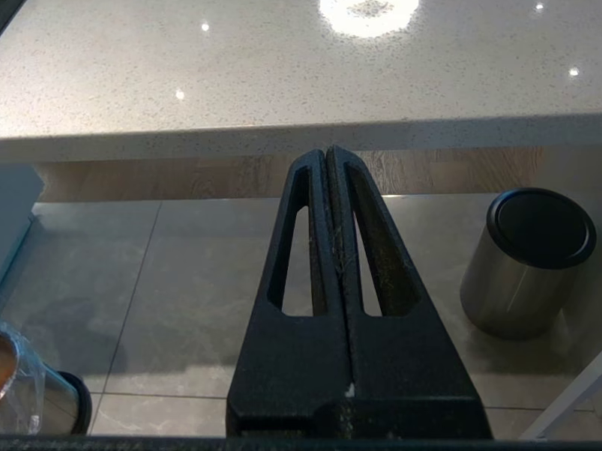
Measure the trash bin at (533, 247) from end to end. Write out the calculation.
Physical span: about 35.1 cm
Edges: (501, 337), (554, 192)
Span in the image = sqrt((554 - 501)^2 + (337 - 192)^2) = 154 px
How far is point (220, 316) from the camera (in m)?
1.214
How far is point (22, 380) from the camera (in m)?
0.888
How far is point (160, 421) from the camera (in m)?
1.065
